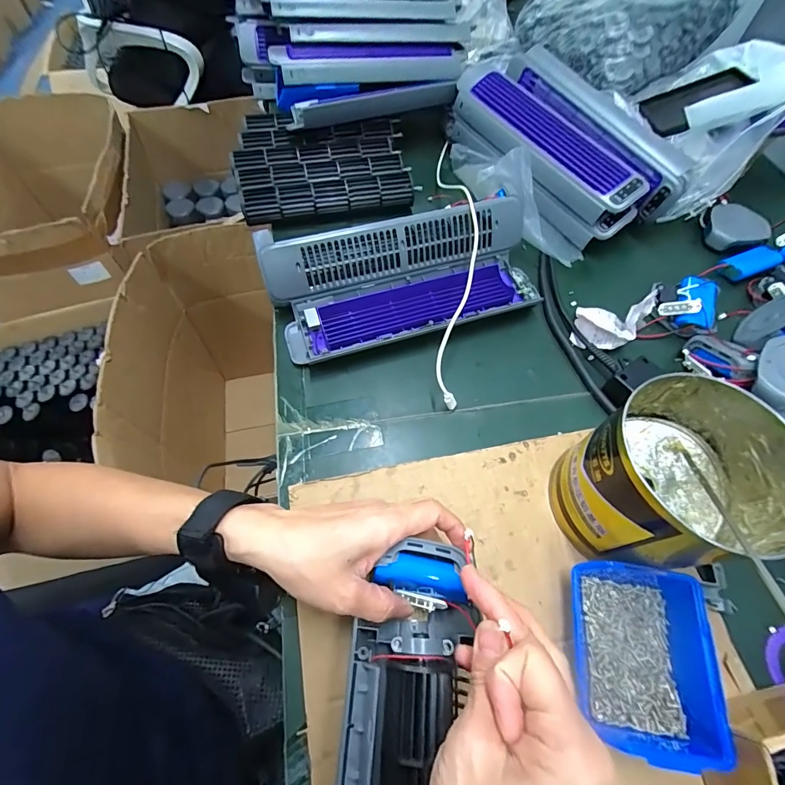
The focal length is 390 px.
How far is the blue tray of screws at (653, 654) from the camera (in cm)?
28.2
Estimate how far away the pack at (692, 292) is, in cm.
46.0
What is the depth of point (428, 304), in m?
0.44
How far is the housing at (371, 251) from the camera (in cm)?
45.5
